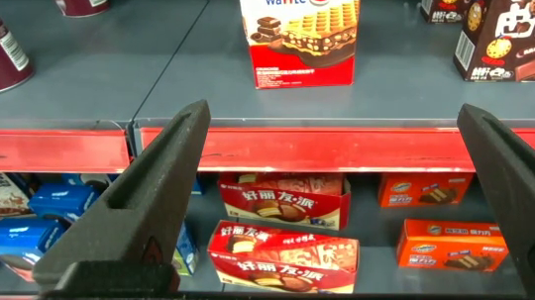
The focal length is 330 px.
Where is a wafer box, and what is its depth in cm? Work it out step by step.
Pixel: (299, 11)
Endpoints: (242, 16), (359, 16)
Size in the image = 359 - 242 = 117 px
Actual size ≈ 10.5 cm
Distance = focal length · actual size / size in the image = 330 · 10.5 / 117 = 29.6 cm
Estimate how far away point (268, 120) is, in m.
0.30
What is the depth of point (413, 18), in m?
0.45
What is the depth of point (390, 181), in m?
0.66
